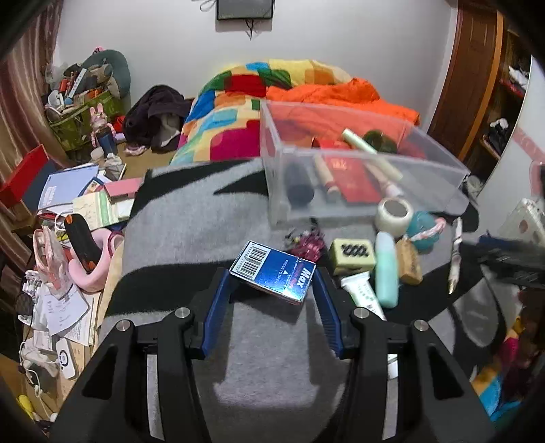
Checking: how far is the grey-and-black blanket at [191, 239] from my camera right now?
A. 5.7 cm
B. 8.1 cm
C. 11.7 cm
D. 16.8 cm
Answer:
D
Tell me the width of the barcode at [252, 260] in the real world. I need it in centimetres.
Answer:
1.5 cm
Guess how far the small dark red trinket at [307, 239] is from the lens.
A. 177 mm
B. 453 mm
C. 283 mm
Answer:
A
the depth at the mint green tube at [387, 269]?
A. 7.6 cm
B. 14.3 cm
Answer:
B
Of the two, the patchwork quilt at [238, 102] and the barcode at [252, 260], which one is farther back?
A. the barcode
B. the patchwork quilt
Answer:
B
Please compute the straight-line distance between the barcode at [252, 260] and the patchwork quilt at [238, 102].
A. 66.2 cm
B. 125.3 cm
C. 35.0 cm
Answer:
A
